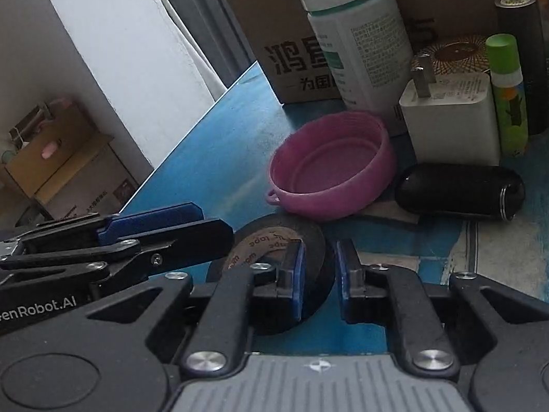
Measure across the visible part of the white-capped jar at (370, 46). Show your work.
True size ≈ 4.8 cm
Edge pixels: (328, 64), (406, 33)
Size in the image = √((406 - 328)² + (64 - 33)²) = 84 px
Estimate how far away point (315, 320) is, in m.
0.160
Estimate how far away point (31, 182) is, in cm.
81.9
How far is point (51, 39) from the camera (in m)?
0.780
